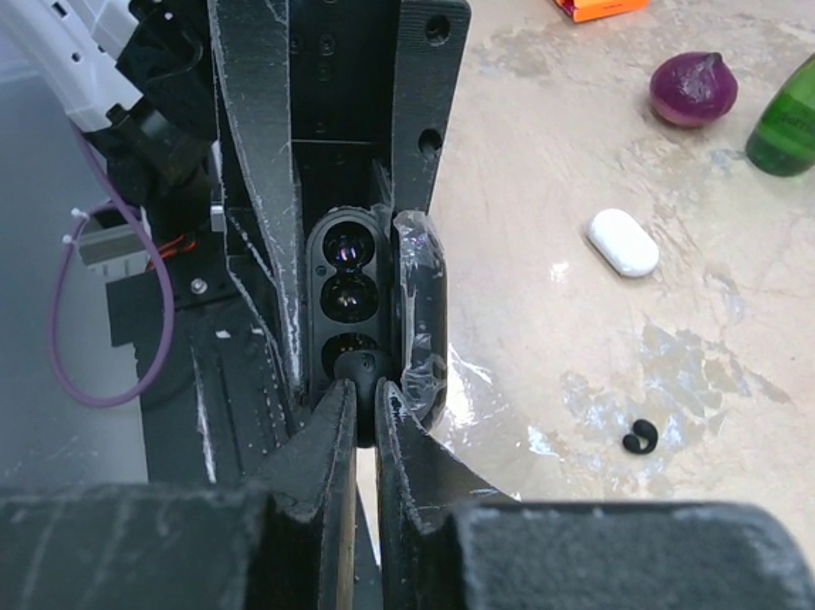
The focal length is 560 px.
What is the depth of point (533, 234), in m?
0.503
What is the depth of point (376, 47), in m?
0.172
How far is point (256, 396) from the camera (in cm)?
44.5
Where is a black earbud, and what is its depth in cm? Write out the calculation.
Position in the image: (642, 429)
Opposite edges: (631, 453), (652, 425)
Span in the image = √((652 − 631)² + (453 − 425)²) = 35 px
True span ≈ 2.6 cm
Distance = focal length × true span ÷ span in the image = 560 × 2.6 ÷ 35 = 41.6 cm
